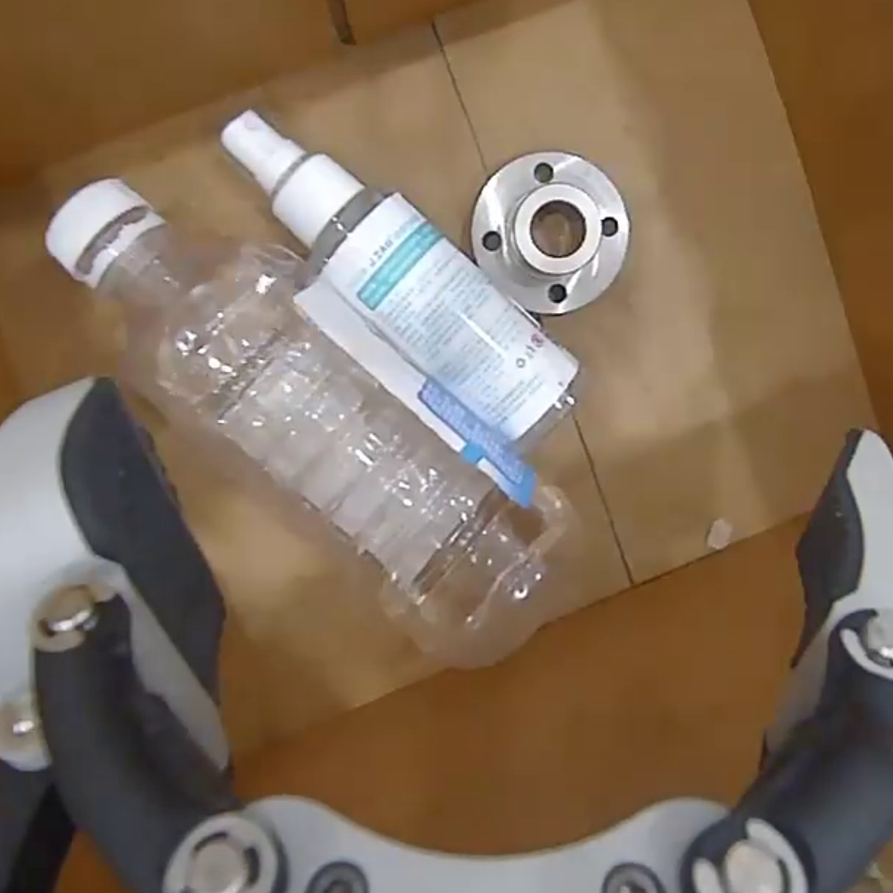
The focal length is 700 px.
Which direction, right or left from the camera's perspective, does the white spray bottle at x=412, y=300 travel if someone pushes it directly toward the round metal flange at x=551, y=230?
Answer:
right
In a horizontally flipped copy of this photo, which side of the round metal flange at x=551, y=230 would the white spray bottle at x=412, y=300 be on: right or left?
Answer:
right
